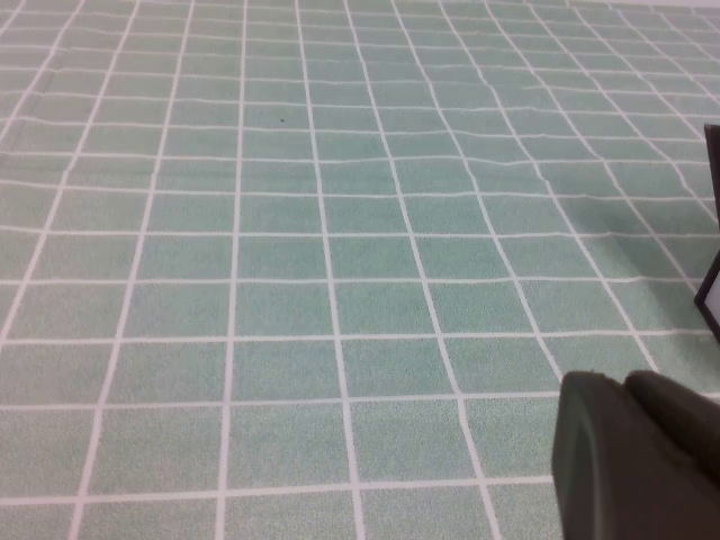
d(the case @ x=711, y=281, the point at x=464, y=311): 12.6 centimetres
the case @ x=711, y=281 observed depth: 34.3 centimetres
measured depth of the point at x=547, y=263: 36.9 centimetres
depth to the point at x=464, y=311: 33.4 centimetres
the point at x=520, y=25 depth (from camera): 65.6 centimetres
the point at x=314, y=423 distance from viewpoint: 27.4 centimetres
